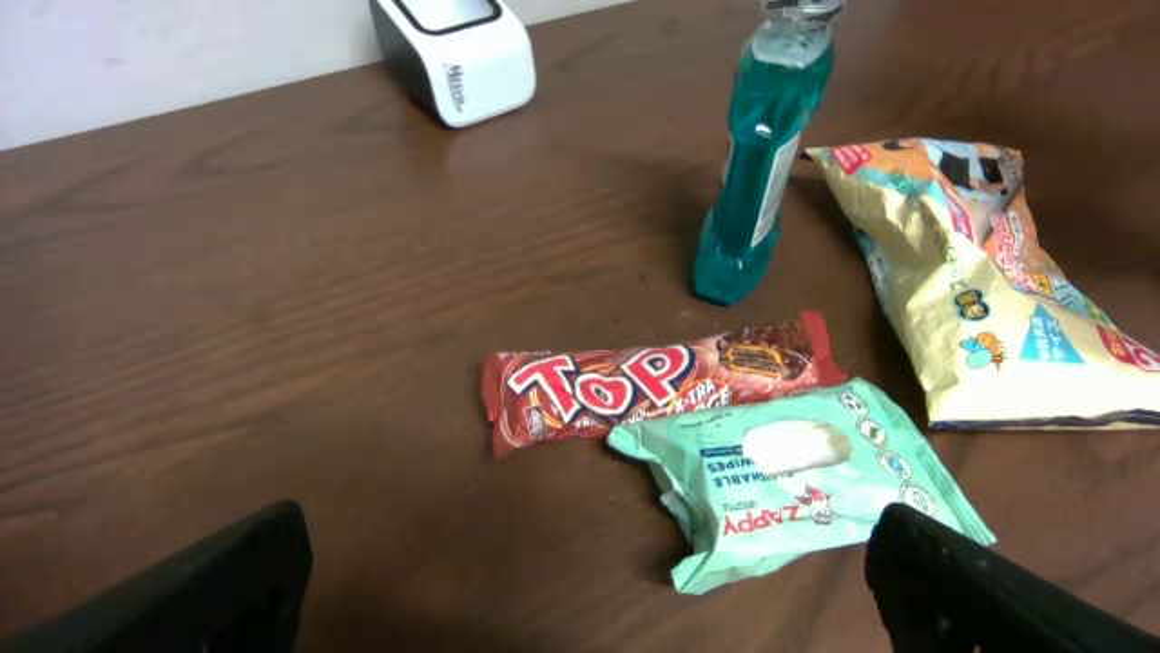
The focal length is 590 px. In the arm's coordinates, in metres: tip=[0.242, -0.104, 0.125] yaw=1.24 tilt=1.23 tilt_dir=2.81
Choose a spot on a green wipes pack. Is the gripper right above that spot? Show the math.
Green wipes pack: pixel (780, 472)
Where the gripper would land: below the image
Error right in the image: about 0.074 m
Error up in the image: about 0.073 m
Image right, in the arm's axes = (cos(yaw), sin(yaw)) = (cos(1.24), sin(1.24)) = (0.325, 0.946)
Image up, in the arm's axes = (-sin(yaw), cos(yaw)) = (-0.946, 0.325)
Move = error right * image right + error up * image up = 0.074 * (0.325, 0.946) + 0.073 * (-0.946, 0.325) = (-0.045, 0.094) m
Goal = tip + move = (0.242, -0.104) + (-0.045, 0.094) = (0.197, -0.010) m
Length of the move = sqrt((-0.045)^2 + 0.094^2) = 0.104 m
Lined up (within 0.02 m)? 0.104 >= 0.02, so no
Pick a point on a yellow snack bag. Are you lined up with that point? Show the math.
Yellow snack bag: pixel (1024, 360)
Where the gripper would land: below the image
Error right in the image: about 0.187 m
Error up in the image: about 0.121 m
Image right, in the arm's axes = (cos(yaw), sin(yaw)) = (cos(1.24), sin(1.24)) = (0.325, 0.946)
Image up, in the arm's axes = (-sin(yaw), cos(yaw)) = (-0.946, 0.325)
Move = error right * image right + error up * image up = 0.187 * (0.325, 0.946) + 0.121 * (-0.946, 0.325) = (-0.054, 0.216) m
Goal = tip + move = (0.242, -0.104) + (-0.054, 0.216) = (0.188, 0.112) m
Length of the move = sqrt((-0.054)^2 + 0.216^2) = 0.223 m
Lined up (within 0.02 m)? 0.223 >= 0.02, so no
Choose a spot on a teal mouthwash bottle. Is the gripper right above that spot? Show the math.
Teal mouthwash bottle: pixel (787, 53)
Where the gripper would land: below the image
Error right in the image: about 0.081 m
Error up in the image: about 0.202 m
Image right, in the arm's axes = (cos(yaw), sin(yaw)) = (cos(1.24), sin(1.24)) = (0.325, 0.946)
Image up, in the arm's axes = (-sin(yaw), cos(yaw)) = (-0.946, 0.325)
Move = error right * image right + error up * image up = 0.081 * (0.325, 0.946) + 0.202 * (-0.946, 0.325) = (-0.165, 0.142) m
Goal = tip + move = (0.242, -0.104) + (-0.165, 0.142) = (0.077, 0.038) m
Length of the move = sqrt((-0.165)^2 + 0.142^2) = 0.218 m
Lined up (within 0.02 m)? 0.218 >= 0.02, so no
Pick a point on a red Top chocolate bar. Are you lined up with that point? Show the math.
Red Top chocolate bar: pixel (557, 396)
Where the gripper would land: below the image
Error right in the image: about -0.011 m
Error up in the image: about 0.117 m
Image right, in the arm's axes = (cos(yaw), sin(yaw)) = (cos(1.24), sin(1.24)) = (0.325, 0.946)
Image up, in the arm's axes = (-sin(yaw), cos(yaw)) = (-0.946, 0.325)
Move = error right * image right + error up * image up = -0.011 * (0.325, 0.946) + 0.117 * (-0.946, 0.325) = (-0.114, 0.028) m
Goal = tip + move = (0.242, -0.104) + (-0.114, 0.028) = (0.128, -0.076) m
Length of the move = sqrt((-0.114)^2 + 0.028^2) = 0.117 m
Lined up (within 0.02 m)? 0.117 >= 0.02, so no
